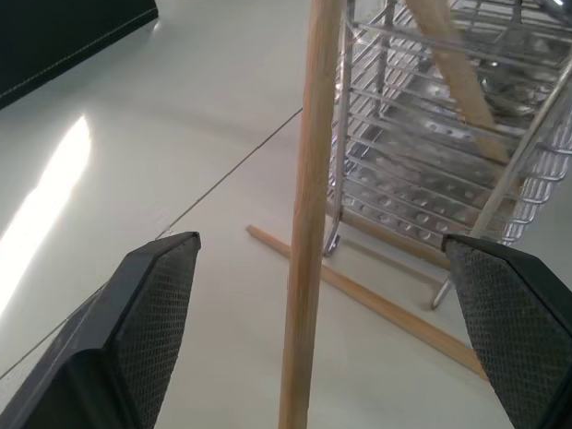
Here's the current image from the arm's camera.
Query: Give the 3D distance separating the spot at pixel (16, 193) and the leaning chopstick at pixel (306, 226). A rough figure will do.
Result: It's about 9 in.
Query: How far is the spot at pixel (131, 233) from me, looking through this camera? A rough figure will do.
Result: Somewhere near 8 in.
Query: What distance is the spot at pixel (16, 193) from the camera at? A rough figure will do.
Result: 9 in, roughly.
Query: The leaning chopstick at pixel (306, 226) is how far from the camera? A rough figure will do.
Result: It's roughly 3 in from the lens.
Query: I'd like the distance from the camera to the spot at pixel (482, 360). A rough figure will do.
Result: Roughly 3 in from the viewpoint.
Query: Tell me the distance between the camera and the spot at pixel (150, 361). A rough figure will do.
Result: I'd estimate 3 in.
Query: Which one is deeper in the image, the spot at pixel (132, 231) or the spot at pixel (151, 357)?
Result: The spot at pixel (132, 231).
